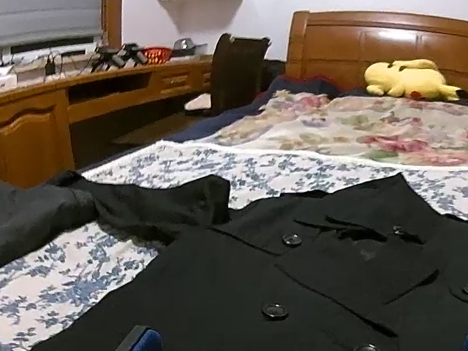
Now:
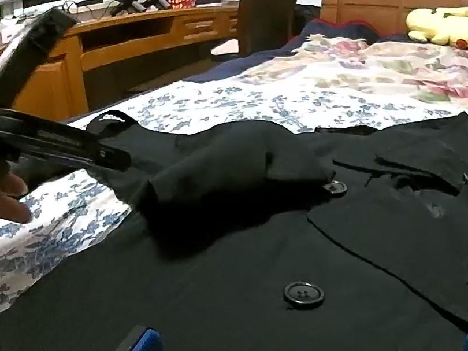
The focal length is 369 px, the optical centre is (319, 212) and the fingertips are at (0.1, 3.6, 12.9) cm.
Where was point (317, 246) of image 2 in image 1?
[281, 281]
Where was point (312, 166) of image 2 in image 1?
[277, 222]
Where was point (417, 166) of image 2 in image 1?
[356, 222]
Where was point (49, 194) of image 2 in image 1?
[70, 243]
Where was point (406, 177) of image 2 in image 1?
[347, 231]
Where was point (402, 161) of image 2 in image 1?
[345, 218]
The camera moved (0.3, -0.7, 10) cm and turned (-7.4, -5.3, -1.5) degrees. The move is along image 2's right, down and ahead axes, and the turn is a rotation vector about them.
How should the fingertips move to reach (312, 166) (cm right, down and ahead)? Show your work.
Match in image 1: (277, 222)
Lens distortion: small
Corrected for the turn = (277, 222) rotated by (7.4, 5.3, 1.5) degrees = (312, 174)
Disparity in y = 174 - 166 = 8 px, too small to triangulate
Depth by eye ≈ 24.6 cm
Right of the camera = (x - centre x) * depth / focal length = (312 - 319) * 24.6 / 369 = -0.5 cm
Down from the camera = (y - centre y) * depth / focal length = (166 - 212) * 24.6 / 369 = -3.1 cm
Offset = (right, down, depth) - fingertips = (-0.5, -3.1, 24.6) - (0.1, 3.6, 12.9) = (-0.6, -6.7, 11.7) cm
Would the fingertips close on that exact spot? no
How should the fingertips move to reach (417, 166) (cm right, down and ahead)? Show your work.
Match in image 1: (356, 222)
Lens distortion: too large to triangulate
Depth by eye ≈ 27.9 cm
Right of the camera ≈ 7.6 cm
Down from the camera ≈ -3.6 cm
Offset = (right, down, depth) - fingertips = (7.6, -3.6, 27.9) - (0.1, 3.6, 12.9) = (7.5, -7.2, 15.0) cm
Would the fingertips close on that exact spot? no
